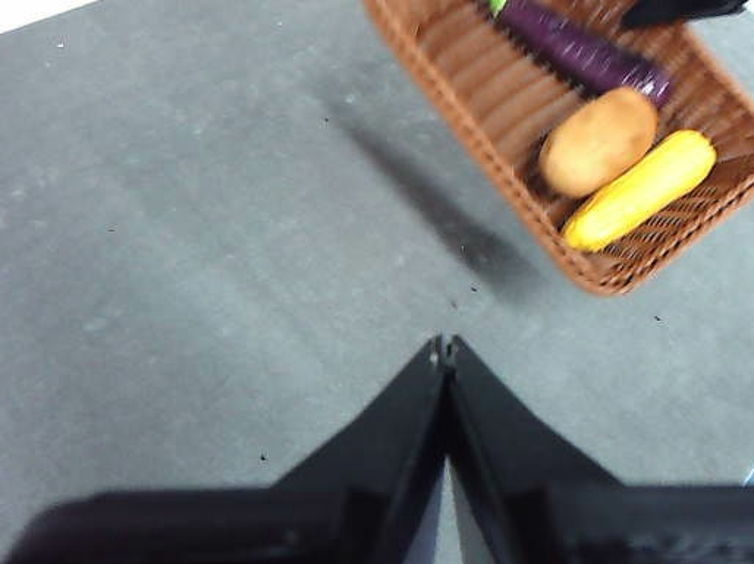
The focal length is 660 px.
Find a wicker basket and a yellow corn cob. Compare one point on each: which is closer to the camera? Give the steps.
Wicker basket: at (498, 98), depth ≈ 56.9 cm
Yellow corn cob: at (676, 164), depth ≈ 49.7 cm
Comparison: 49.7 < 56.9
Closer to the camera: yellow corn cob
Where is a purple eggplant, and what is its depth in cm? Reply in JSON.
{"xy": [575, 53], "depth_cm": 54.4}
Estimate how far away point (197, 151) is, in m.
0.638
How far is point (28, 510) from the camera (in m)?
0.429
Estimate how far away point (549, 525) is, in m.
0.055
